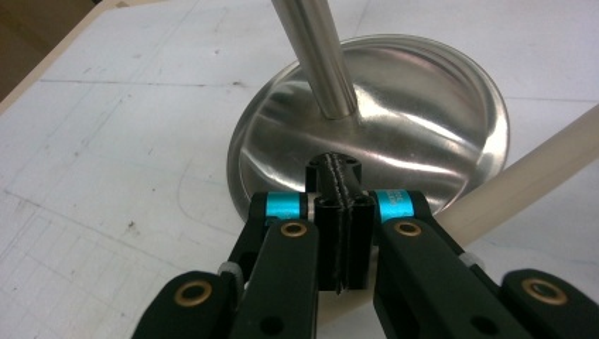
**Question:** the depth at pixel [47, 147]? Answer in inches.
**Answer:** Approximately 10.8 inches.

**Question:** pixel [67, 14] further than 100 inches from cam
Return a boolean.
**Answer:** False

**Question:** Find the distance between pixel [47, 147] and pixel [290, 243]. Answer in inches.
**Answer:** Approximately 12.2 inches.

**Question:** How much more distant than pixel [290, 243] is pixel [339, 54]? Answer in inches.
**Answer:** Approximately 2.3 inches.

**Question:** Does pixel [375, 321] sit beyond the 2 inches mark from the camera? Return a boolean.
**Answer:** True

**Question:** Quick check: how far is pixel [67, 14] from pixel [307, 153]? Answer in inches.
**Answer:** Approximately 76.9 inches.

